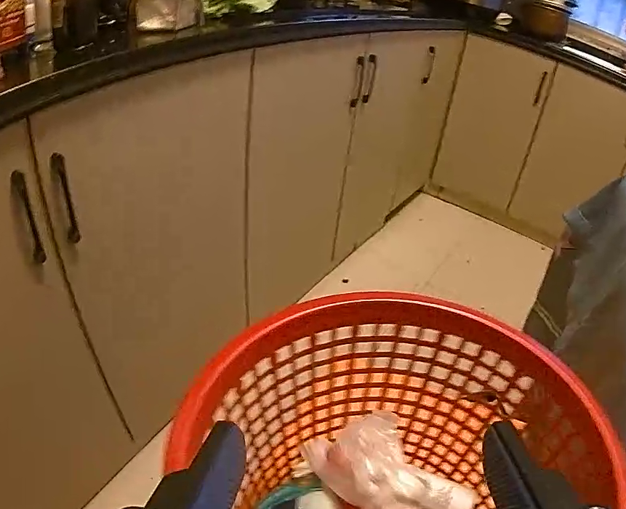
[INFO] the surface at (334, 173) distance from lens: 112 centimeters
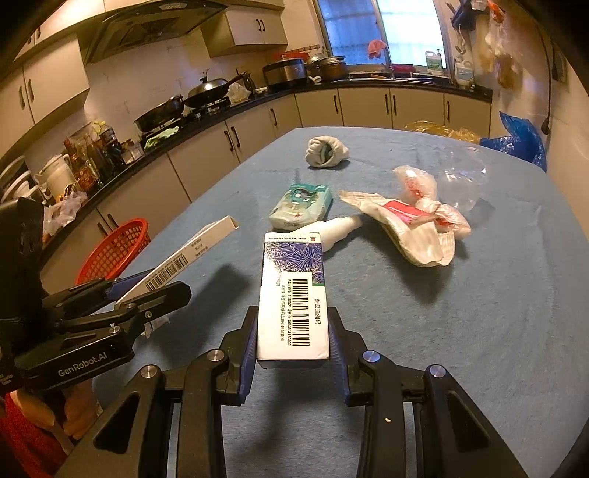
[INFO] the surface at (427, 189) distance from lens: 19 centimeters
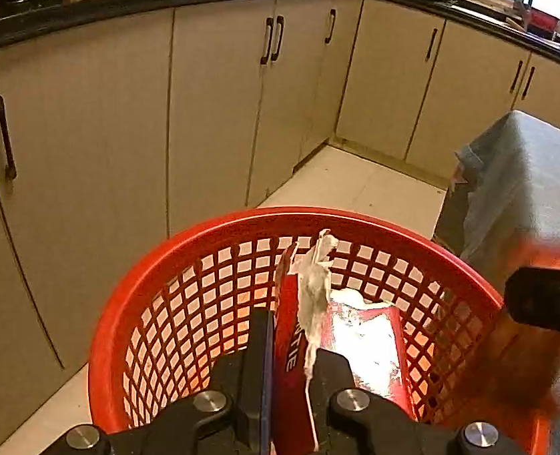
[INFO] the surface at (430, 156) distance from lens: 171 centimeters
